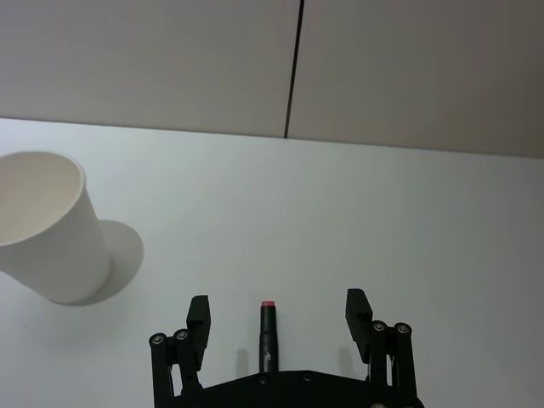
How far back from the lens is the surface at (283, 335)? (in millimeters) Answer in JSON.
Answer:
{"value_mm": 298}
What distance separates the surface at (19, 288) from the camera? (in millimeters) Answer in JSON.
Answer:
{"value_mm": 308}
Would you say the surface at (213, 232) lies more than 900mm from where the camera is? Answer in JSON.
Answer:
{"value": false}
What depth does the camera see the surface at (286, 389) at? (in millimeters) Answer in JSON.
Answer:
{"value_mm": 108}
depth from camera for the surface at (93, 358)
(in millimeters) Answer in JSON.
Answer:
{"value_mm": 276}
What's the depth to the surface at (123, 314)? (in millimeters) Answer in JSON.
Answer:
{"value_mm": 299}
